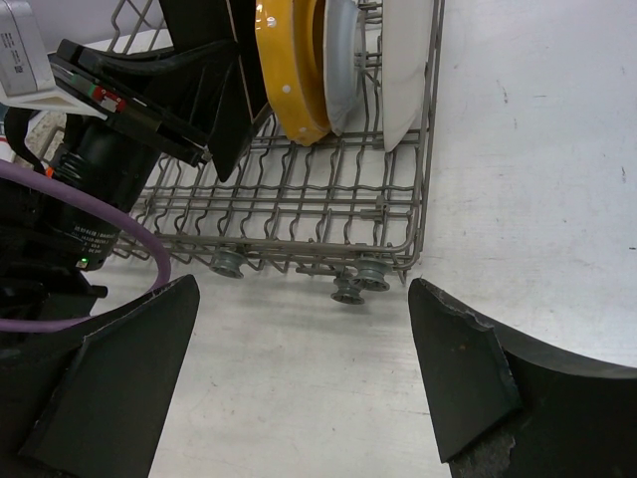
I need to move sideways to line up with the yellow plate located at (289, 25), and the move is 1.8 cm to the left.
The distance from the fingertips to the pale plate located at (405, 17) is 22.5 cm.
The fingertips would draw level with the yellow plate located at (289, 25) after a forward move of 23.6 cm.
